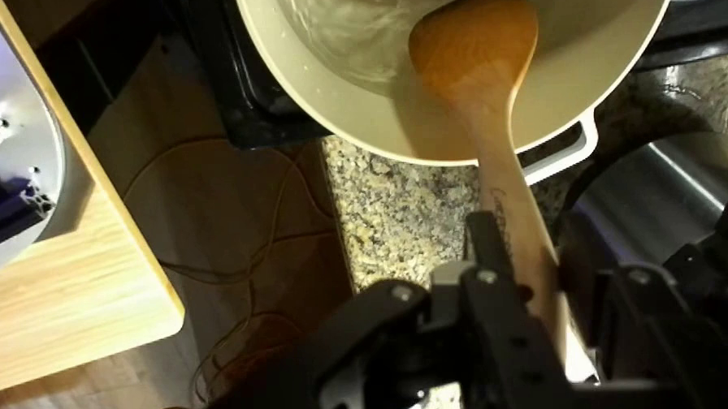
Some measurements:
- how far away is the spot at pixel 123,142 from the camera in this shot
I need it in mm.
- Around 1444 millimetres.
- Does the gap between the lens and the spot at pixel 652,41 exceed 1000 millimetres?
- no
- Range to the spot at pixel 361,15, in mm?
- Its depth is about 415 millimetres.
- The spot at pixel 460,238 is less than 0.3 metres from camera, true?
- no
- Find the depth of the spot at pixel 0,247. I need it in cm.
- 50.3 centimetres from the camera.
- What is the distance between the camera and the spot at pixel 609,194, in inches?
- Estimated at 20.7 inches.
